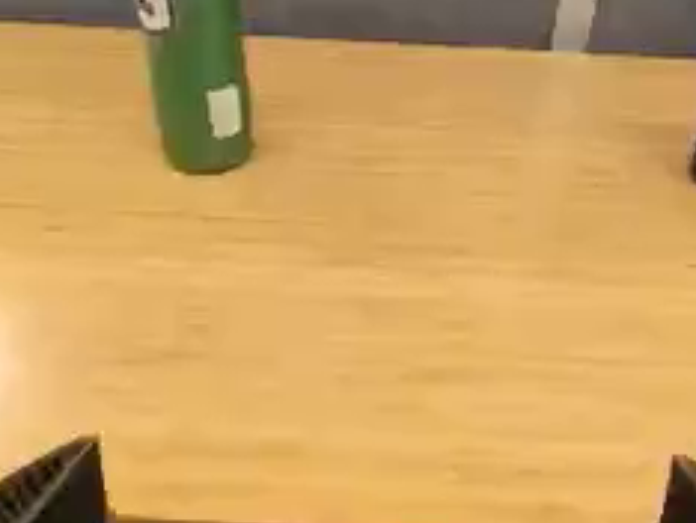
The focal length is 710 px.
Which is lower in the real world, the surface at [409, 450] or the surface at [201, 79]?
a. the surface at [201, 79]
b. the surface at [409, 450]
b
